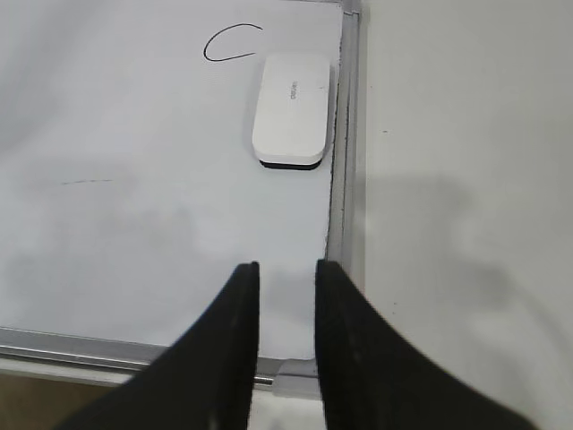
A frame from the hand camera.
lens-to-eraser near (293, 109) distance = 0.387 m
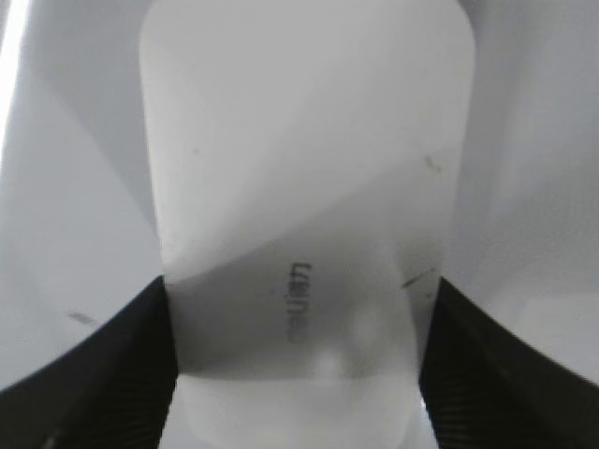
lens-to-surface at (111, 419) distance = 0.073 m
